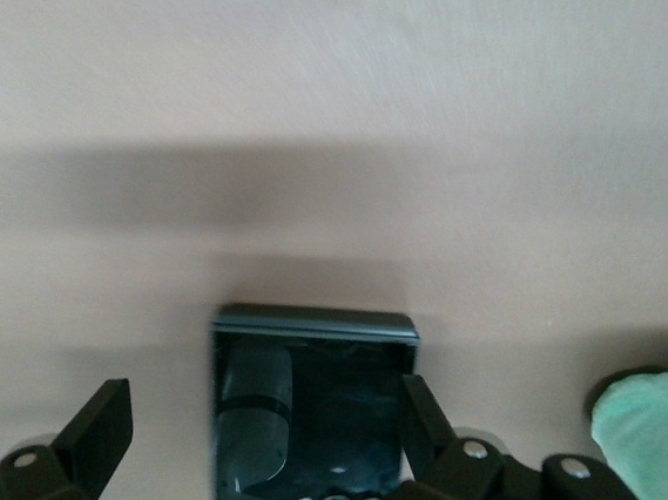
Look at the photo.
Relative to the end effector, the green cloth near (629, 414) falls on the right.
